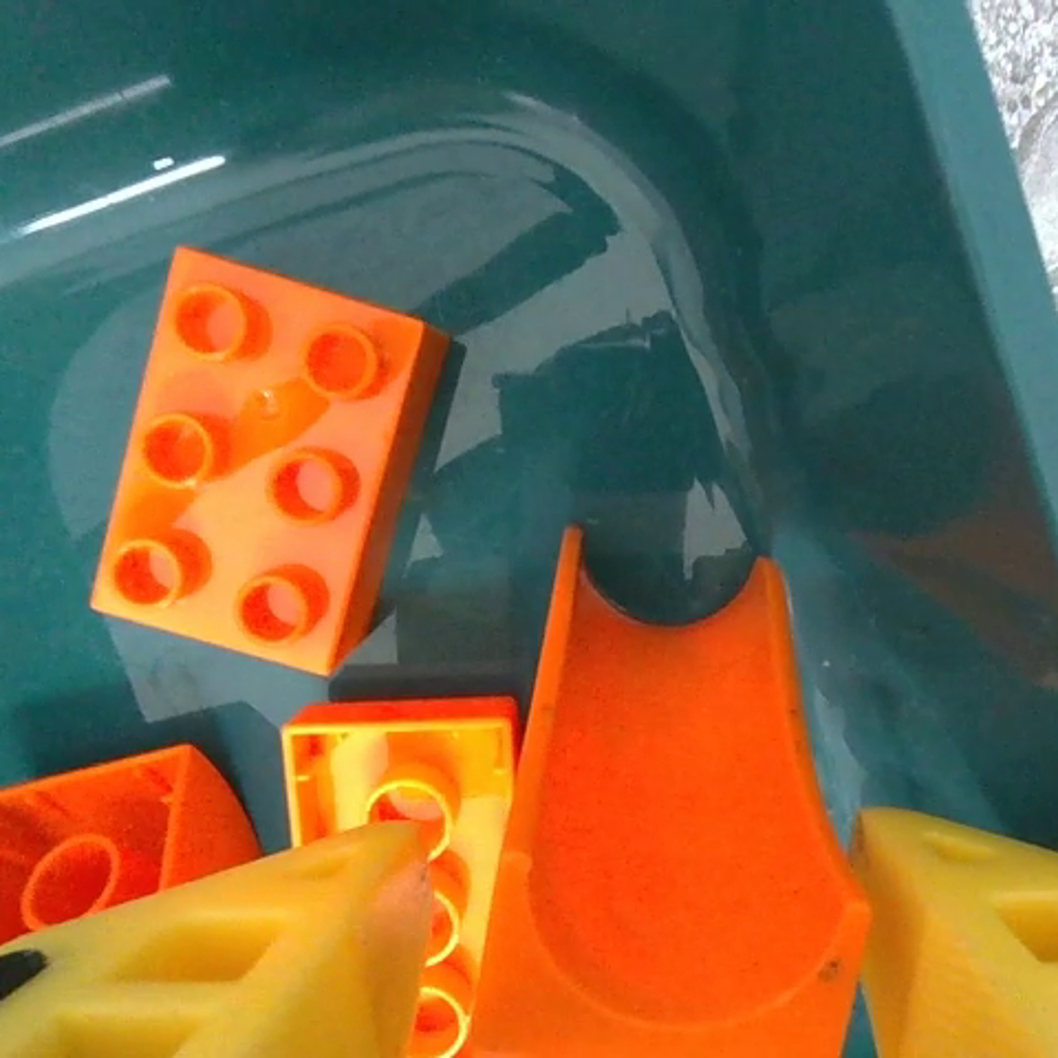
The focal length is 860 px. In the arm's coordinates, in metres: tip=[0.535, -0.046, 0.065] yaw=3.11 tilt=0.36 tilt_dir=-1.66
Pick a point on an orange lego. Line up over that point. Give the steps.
Orange lego: pixel (285, 391)
Where the gripper would land: (638, 856)
Offset right in the image ≈ -0.043 m
Offset up in the image ≈ 0.052 m
Image right, in the arm's axes = (cos(yaw), sin(yaw)) = (cos(3.11), sin(3.11)) = (-1.000, 0.032)
Image up, in the arm's axes = (-sin(yaw), cos(yaw)) = (-0.032, -1.000)
Move = offset right × image right + offset up × image up = -0.043 × (-1.000, 0.032) + 0.052 × (-0.032, -1.000) = (0.041, -0.053) m
New position = tip + move = (0.535, -0.046) + (0.041, -0.053) = (0.576, -0.099) m
Length of the move = √(0.041² + (-0.053)²) = 0.067 m
Lined up already (within 0.02 m)? 0.067 ≥ 0.02, so no
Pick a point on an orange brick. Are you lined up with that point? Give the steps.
Orange brick: pixel (80, 843)
Where the gripper would land: (638, 856)
Offset right in the image ≈ -0.077 m
Offset up in the image ≈ -0.008 m
Image right, in the arm's axes = (cos(yaw), sin(yaw)) = (cos(3.11), sin(3.11)) = (-1.000, 0.032)
Image up, in the arm's axes = (-sin(yaw), cos(yaw)) = (-0.032, -1.000)
Move = offset right × image right + offset up × image up = -0.077 × (-1.000, 0.032) + (-0.008) × (-0.032, -1.000) = (0.077, 0.006) m
New position = tip + move = (0.535, -0.046) + (0.077, 0.006) = (0.612, -0.040) m
Length of the move = √(0.077² + 0.006²) = 0.077 m
Lined up (within 0.02 m)? 0.077 ≥ 0.02, so no
